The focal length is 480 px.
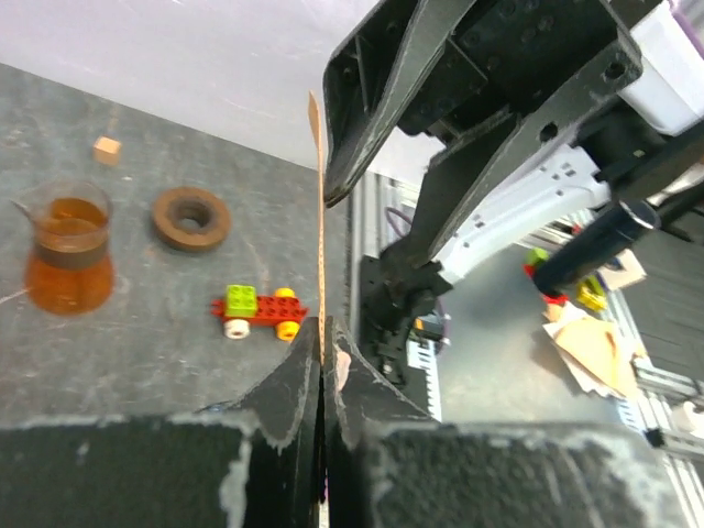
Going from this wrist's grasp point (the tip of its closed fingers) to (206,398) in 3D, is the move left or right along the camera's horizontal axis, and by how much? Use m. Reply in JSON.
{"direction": "left", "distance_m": 0.149}

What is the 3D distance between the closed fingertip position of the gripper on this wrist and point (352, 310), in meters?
0.518

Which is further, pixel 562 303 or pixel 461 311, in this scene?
pixel 562 303

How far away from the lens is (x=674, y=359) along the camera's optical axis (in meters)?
2.356

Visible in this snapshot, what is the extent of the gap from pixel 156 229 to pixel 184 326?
12.9 centimetres

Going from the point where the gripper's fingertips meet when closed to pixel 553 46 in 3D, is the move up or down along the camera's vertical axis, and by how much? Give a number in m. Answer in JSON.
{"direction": "up", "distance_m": 0.111}

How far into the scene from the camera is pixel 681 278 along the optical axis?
9.506 ft

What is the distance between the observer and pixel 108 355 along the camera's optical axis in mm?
486

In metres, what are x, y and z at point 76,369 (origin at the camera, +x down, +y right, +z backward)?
(0.106, -0.279, -0.465)

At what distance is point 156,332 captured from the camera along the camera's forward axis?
524 millimetres

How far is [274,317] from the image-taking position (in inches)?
22.41

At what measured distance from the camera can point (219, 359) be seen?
538mm

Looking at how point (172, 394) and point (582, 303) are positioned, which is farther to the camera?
point (582, 303)

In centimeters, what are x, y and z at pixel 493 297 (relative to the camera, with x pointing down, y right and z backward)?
(5.6, 23.4, -80.6)

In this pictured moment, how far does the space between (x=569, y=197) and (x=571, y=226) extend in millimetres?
582

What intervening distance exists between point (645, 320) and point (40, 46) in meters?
2.693

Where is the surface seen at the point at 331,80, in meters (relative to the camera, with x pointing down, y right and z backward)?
(-0.084, -0.010, -0.218)

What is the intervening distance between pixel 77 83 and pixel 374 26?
672 millimetres

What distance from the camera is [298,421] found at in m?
0.070

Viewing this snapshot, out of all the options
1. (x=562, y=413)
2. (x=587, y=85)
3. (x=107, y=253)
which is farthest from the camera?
(x=562, y=413)

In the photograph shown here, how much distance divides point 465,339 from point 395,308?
168 mm

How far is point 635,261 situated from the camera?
88.9 cm

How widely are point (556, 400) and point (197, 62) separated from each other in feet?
2.430

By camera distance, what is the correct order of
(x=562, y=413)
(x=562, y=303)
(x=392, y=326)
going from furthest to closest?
(x=562, y=303)
(x=562, y=413)
(x=392, y=326)

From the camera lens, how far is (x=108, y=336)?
0.498 meters

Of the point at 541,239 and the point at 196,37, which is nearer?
the point at 196,37

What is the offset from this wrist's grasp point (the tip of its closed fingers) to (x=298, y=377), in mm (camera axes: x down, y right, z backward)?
(3, -1, 56)
